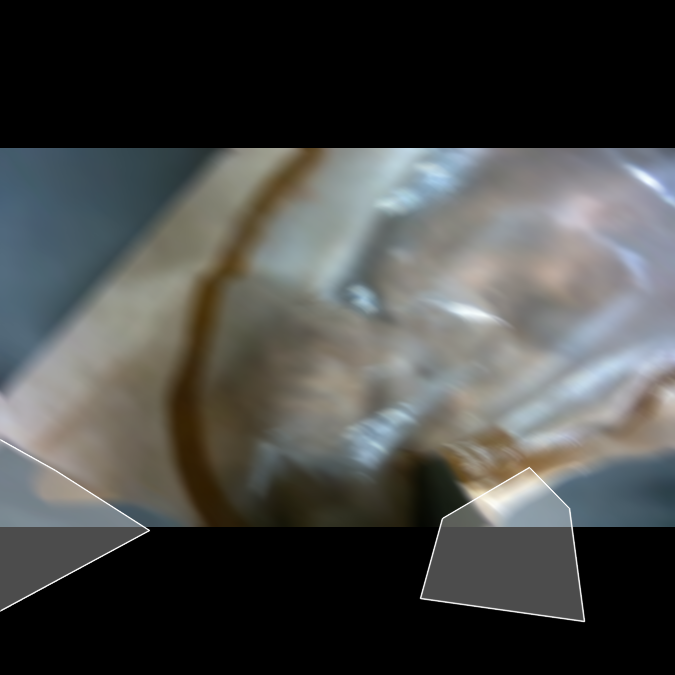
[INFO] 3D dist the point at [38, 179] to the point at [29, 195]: 4 mm
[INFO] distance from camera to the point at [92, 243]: 75 mm
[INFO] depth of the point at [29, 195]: 64 mm
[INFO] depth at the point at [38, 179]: 63 mm
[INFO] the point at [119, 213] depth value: 74 mm
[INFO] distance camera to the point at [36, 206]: 65 mm
